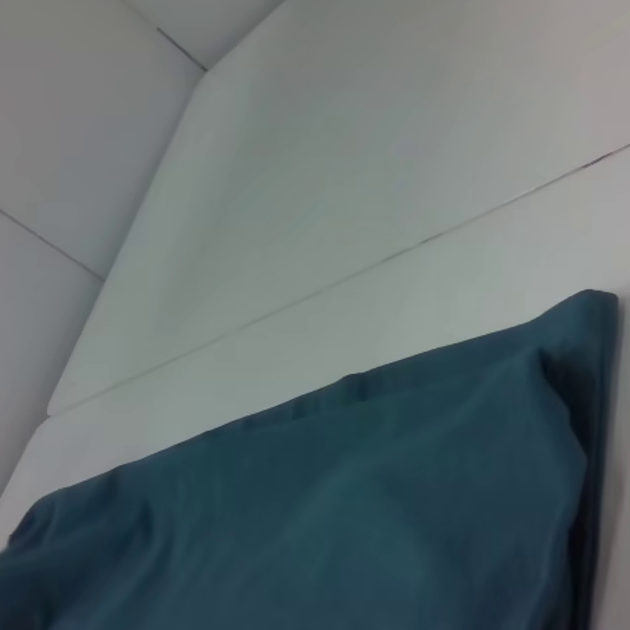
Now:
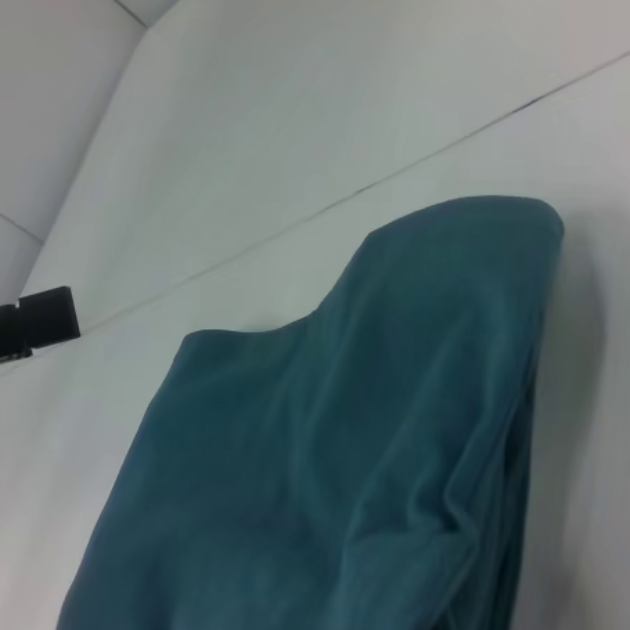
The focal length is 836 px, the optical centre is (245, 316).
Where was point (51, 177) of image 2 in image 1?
[113, 217]
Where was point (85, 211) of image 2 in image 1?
[145, 250]
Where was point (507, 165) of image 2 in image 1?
[578, 220]
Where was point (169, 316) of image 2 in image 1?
[233, 358]
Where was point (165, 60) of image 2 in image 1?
[224, 103]
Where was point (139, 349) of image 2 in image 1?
[203, 390]
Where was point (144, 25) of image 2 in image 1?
[203, 68]
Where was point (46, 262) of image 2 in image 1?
[107, 299]
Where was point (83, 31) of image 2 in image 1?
[145, 75]
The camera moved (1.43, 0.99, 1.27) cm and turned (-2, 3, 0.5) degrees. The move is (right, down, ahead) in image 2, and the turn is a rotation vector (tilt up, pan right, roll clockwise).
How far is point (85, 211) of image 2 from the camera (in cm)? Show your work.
In image 1: (145, 250)
Lens distortion: small
Without the rotation = (145, 250) rotated by (2, -3, -0.5) degrees = (99, 221)
Shift in x = 99 - 85 = 14 px
Pixels from centre = 99 - 245 = -146 px
Depth = (focal length × move right - pixels from centre × move ahead) / shift = (836 × 1.43 - (-146) × 1.27) / 14 = (1195.48 - (-185.42)) / 14 = 1380.9 / 14 = 98.6 cm
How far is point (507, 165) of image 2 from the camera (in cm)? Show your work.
In image 1: (578, 220)
Lens distortion: small
Without the rotation = (578, 220) rotated by (2, -3, -0.5) degrees = (529, 190)
Shift in y = 190 - 165 = 25 px
Pixels from centre = 190 - 316 = -126 px
Depth = (focal length × move down - pixels from centre × move ahead) / shift = (836 × 0.99 - (-126) × 1.27) / 25 = (827.64 - (-160.02)) / 25 = 987.66 / 25 = 39.5 cm
